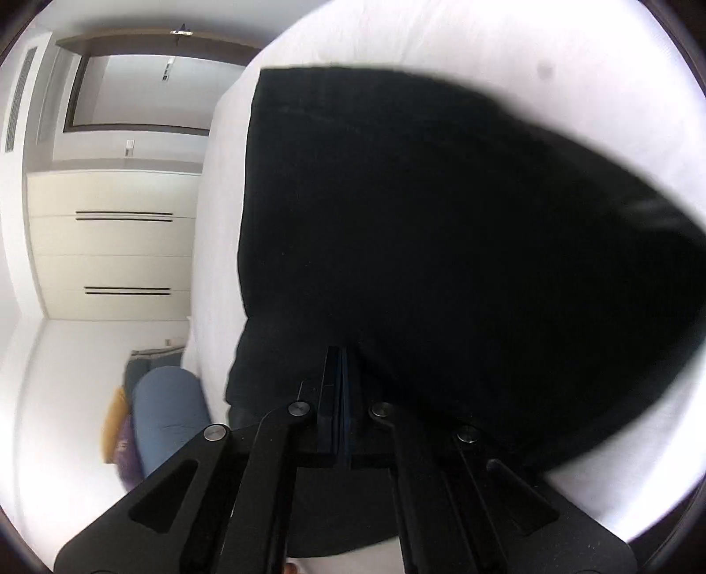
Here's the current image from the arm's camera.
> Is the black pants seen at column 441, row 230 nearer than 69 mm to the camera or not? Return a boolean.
false
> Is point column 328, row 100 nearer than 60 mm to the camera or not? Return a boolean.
false
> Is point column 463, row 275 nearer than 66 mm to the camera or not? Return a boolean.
false
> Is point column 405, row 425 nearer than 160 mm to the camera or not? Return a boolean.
true
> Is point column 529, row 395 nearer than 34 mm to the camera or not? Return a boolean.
false
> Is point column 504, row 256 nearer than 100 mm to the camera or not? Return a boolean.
true
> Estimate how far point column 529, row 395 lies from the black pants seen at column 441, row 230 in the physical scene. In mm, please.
around 66 mm
